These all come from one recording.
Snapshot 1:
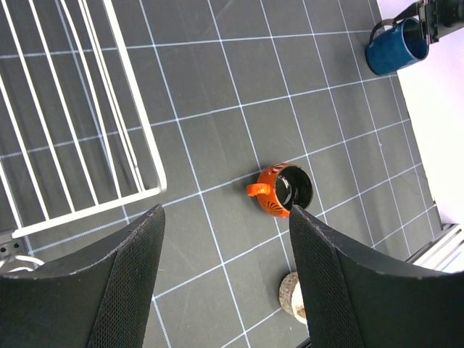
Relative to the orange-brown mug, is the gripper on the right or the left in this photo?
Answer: left
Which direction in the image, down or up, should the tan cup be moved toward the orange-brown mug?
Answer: up
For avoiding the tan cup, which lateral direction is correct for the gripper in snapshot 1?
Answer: left
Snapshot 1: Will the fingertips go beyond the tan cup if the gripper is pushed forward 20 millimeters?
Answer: no
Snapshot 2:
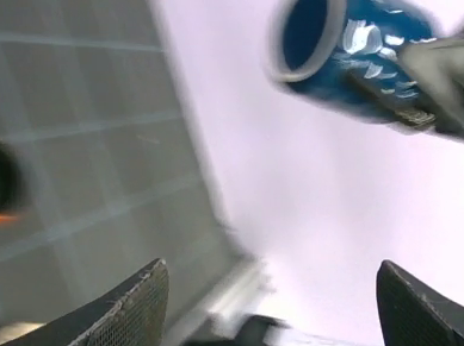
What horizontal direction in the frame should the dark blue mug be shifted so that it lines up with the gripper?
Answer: left
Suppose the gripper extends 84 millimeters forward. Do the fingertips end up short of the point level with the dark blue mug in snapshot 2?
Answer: yes
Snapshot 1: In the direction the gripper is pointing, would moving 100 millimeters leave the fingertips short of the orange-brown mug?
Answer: yes
